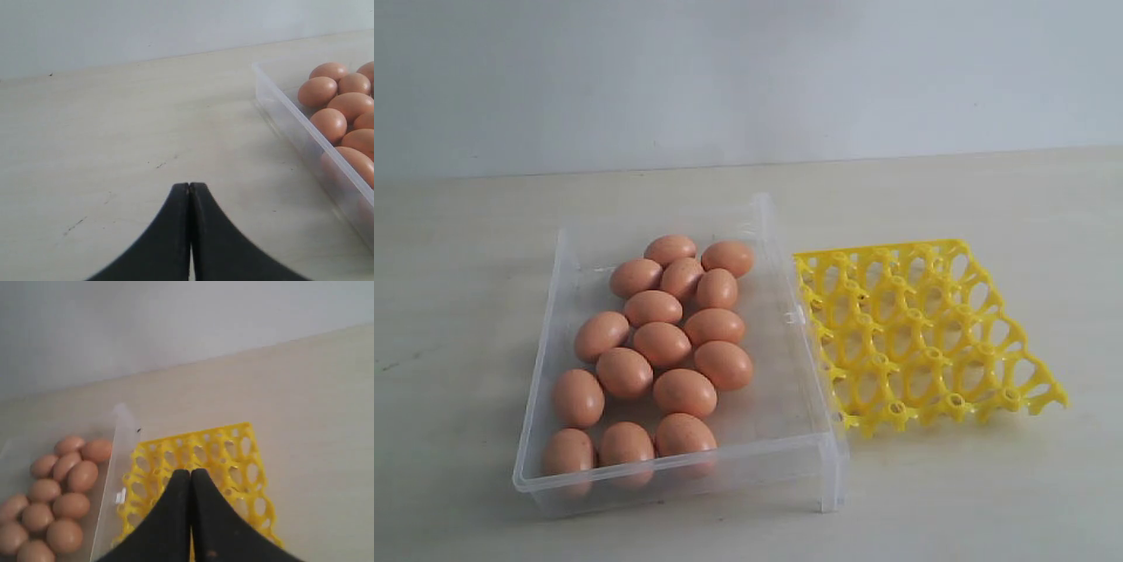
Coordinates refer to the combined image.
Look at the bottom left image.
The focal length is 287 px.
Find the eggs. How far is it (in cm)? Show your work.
Position in the image: (70, 506)
Endpoints: (54, 503), (88, 508)
Apparent size = √((88 − 54)² + (508 − 503)²) = 34 px
Real size ≈ 4.9 cm
Depth = focal length × real size / apparent size = 287 × 4.9 / 34 = 41.4 cm
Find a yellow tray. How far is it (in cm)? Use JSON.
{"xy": [239, 451], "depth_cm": 41.9}
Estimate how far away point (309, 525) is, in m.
0.354
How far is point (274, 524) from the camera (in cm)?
34.7
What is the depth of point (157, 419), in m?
0.558
